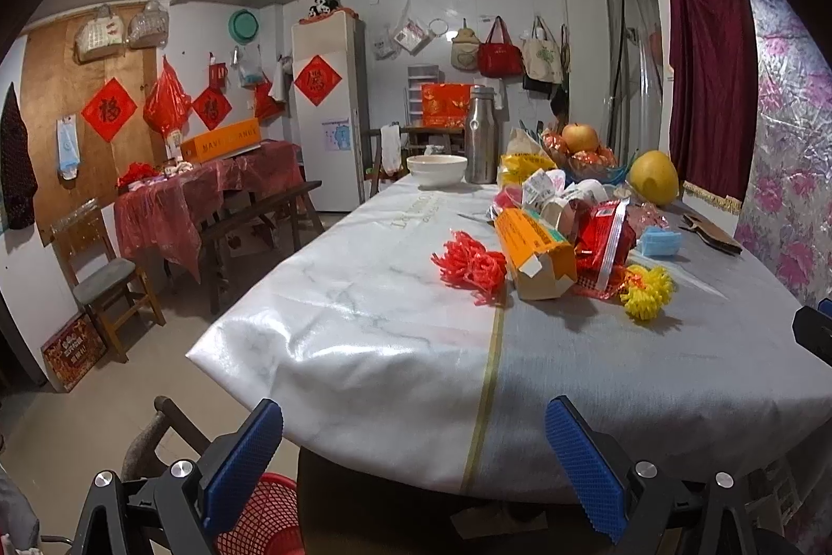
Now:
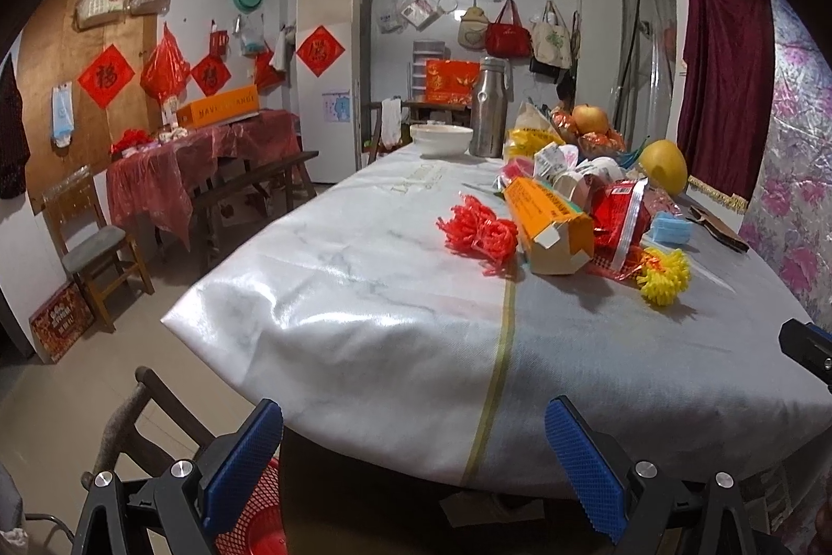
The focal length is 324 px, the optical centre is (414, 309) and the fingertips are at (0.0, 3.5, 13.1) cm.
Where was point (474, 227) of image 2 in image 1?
[465, 261]
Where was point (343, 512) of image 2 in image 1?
[356, 526]
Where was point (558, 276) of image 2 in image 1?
[545, 301]
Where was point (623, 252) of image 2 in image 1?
[607, 272]
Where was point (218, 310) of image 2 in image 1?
[238, 346]
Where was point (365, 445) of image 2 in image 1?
[373, 460]
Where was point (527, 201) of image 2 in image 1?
[513, 232]
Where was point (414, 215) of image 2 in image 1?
[413, 249]
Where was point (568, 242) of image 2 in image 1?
[553, 269]
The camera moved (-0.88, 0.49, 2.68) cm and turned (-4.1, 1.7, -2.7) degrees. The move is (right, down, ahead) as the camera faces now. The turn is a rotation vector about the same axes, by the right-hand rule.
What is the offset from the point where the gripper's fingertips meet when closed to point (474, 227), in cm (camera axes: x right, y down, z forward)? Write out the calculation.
Match in image 1: (465, 261)
Lens distortion: too large to triangulate
Estimated depth ≈ 25.0 cm
Right of the camera ≈ 4.8 cm
Down from the camera ≈ -6.5 cm
Offset = (right, down, depth) - fingertips = (4.8, -6.5, 25.0) - (0.0, 3.5, 13.1) = (4.8, -10.0, 11.9) cm
Between the fingers? no
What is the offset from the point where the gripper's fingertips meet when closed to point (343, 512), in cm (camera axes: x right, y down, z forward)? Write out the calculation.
Match in image 1: (356, 526)
Lens distortion: too large to triangulate
Estimated depth ≈ 22.2 cm
Right of the camera ≈ -5.8 cm
Down from the camera ≈ 16.6 cm
Offset = (right, down, depth) - fingertips = (-5.8, 16.6, 22.2) - (0.0, 3.5, 13.1) = (-5.8, 13.1, 9.1) cm
Between the fingers? no
